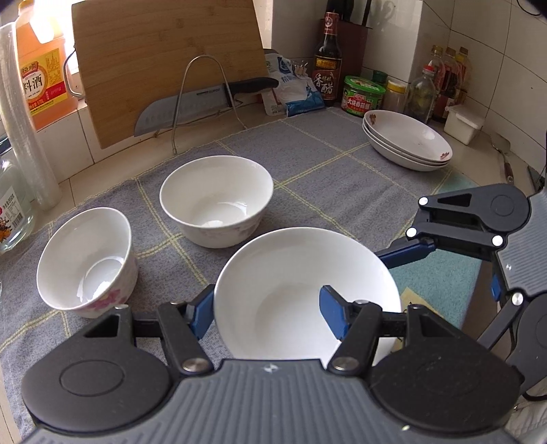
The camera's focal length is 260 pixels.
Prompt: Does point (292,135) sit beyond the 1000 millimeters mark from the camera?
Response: No.

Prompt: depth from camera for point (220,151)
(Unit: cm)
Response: ~38 centimeters.

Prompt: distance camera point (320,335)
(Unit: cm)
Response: ~16 centimeters.

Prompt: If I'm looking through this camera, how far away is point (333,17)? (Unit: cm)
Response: ~41 centimeters.

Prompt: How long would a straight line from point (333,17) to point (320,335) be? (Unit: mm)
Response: ~611 millimeters.

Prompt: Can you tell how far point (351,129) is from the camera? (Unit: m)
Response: ~0.48 meters.

